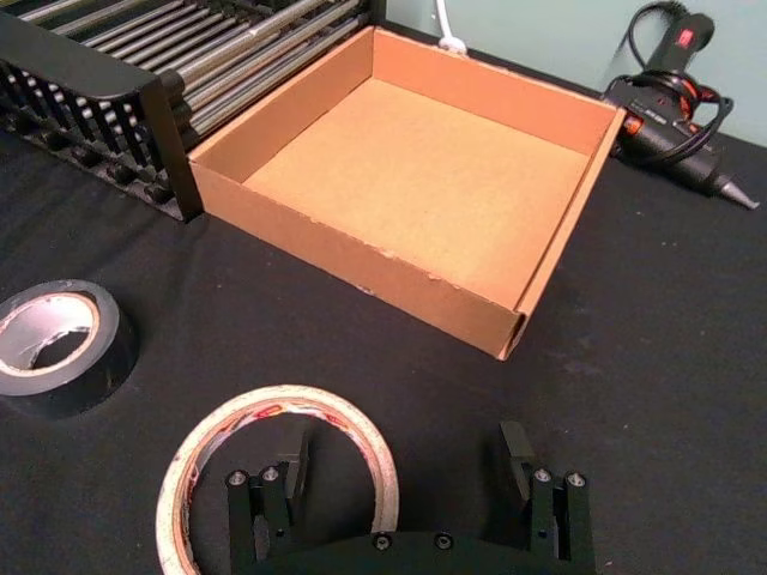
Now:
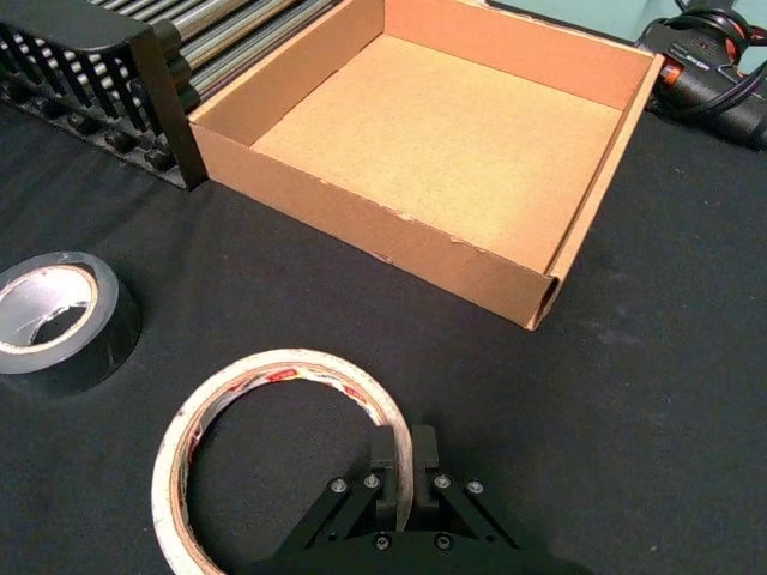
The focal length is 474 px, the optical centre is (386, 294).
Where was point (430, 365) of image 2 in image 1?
[409, 392]
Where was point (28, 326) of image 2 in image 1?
[29, 349]
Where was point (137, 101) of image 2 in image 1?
[138, 136]
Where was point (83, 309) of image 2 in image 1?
[83, 335]
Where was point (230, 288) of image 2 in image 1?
[223, 316]
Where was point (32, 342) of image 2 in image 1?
[33, 364]
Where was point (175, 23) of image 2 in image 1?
[180, 72]
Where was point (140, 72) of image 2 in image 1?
[147, 116]
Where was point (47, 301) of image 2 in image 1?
[48, 326]
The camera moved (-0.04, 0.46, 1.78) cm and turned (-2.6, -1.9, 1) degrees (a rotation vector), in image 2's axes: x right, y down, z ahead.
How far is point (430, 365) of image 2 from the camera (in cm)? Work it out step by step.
In image 1: (409, 392)
Lens distortion: small
Without the rotation = (409, 392) rotated by (2.6, 1.9, -1) degrees = (426, 369)
Shift in x = 426 − 430 = -4 px, too small to triangulate
Depth ≈ 20.5 cm
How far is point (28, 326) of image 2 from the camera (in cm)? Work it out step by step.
In image 1: (29, 349)
Lens distortion: small
Without the rotation = (29, 349) rotated by (2.6, 1.9, -1) degrees = (55, 332)
Shift in x = 55 − 28 = 27 px
Pixels from centre = 55 − 386 = -331 px
Depth = (focal length × move right − pixels from centre × move ahead) ÷ shift = (474 × (-0.04) − (-331) × 1.78) ÷ 27 = (-18.96 − (-589.18)) ÷ 27 = 570.22 ÷ 27 = 21.1 cm
